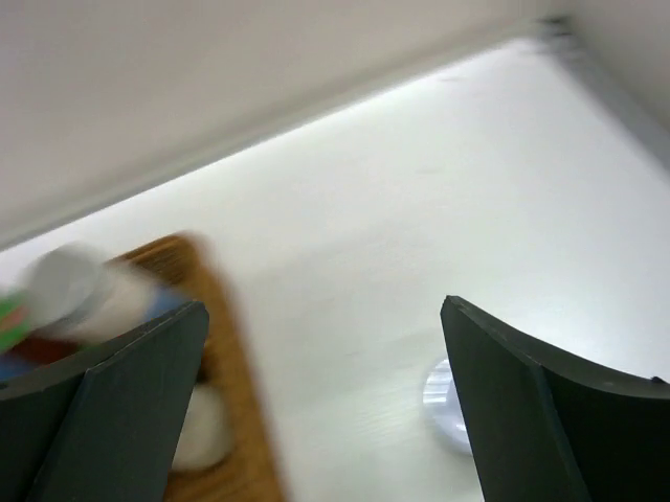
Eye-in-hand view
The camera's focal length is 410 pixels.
Need the left-right offset of the white-lidded jar located at [87, 300] wrt the fingertips. Answer in cm. left by 15.8 centimeters
How far past the fingertips, in the pointing direction, is the white-lidded jar located at [87, 300] in cm? around 6.9 centimeters
